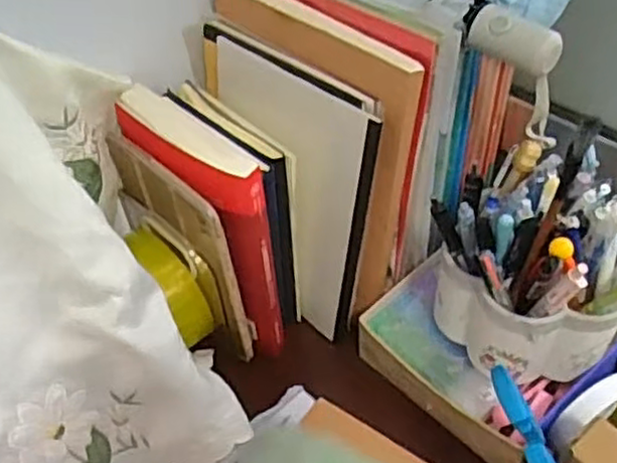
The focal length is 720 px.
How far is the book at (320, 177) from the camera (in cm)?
64.9
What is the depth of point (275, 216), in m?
0.65
